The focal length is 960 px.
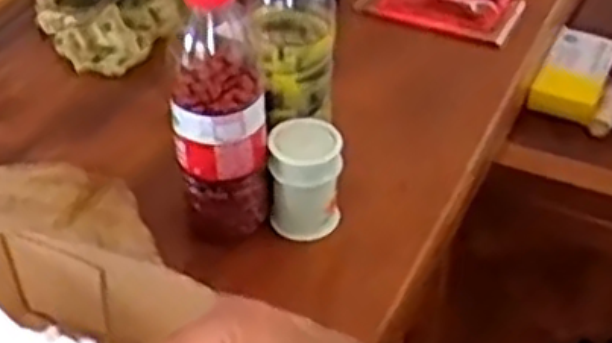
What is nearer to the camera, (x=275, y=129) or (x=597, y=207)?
(x=275, y=129)

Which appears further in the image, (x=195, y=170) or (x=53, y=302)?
(x=195, y=170)

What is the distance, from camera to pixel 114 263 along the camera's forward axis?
1.734ft

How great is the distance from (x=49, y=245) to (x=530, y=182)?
19.53 inches

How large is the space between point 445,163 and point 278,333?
18.32 inches

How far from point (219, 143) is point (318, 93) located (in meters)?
0.093

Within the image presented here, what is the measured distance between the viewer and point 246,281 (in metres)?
0.704

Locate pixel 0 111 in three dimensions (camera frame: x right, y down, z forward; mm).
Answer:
(-263, -52, 826)

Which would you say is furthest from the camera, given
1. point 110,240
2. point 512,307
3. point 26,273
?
point 512,307

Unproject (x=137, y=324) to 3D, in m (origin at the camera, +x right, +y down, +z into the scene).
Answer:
(-0.095, 0.086, 0.535)

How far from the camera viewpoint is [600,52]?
39.19 inches

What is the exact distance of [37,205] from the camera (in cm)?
66.6

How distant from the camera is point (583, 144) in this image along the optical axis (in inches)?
36.04

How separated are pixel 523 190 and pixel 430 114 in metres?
0.134

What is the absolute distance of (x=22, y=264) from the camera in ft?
1.860

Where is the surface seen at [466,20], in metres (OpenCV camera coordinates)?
(0.151, -0.142, 0.923)

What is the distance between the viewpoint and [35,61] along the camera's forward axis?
0.883 metres

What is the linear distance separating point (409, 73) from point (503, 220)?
0.168 meters

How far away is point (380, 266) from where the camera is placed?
0.727m

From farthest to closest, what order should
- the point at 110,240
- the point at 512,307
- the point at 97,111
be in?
the point at 512,307 → the point at 97,111 → the point at 110,240

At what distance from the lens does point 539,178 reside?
886 millimetres

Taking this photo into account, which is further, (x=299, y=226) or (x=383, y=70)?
(x=383, y=70)

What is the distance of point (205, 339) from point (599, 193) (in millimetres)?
619
